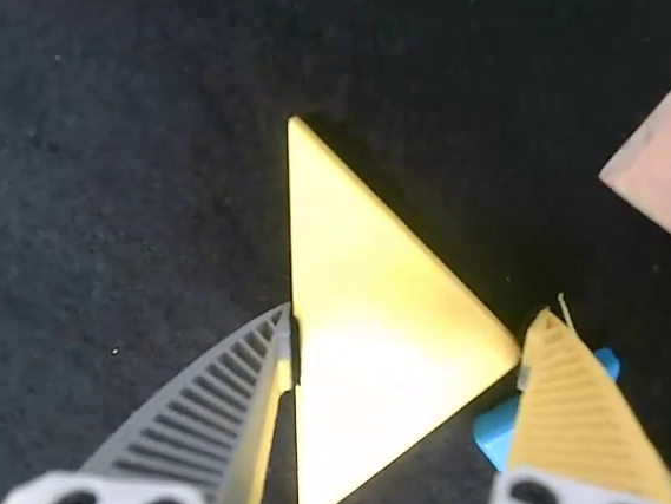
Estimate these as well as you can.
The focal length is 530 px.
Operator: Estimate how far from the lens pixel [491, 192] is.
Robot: Approximately 0.095 meters.
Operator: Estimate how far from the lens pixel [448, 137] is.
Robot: Approximately 0.091 meters.
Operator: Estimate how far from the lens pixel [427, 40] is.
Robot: Approximately 0.086 meters.
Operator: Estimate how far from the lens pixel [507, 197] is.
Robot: Approximately 0.095 meters.
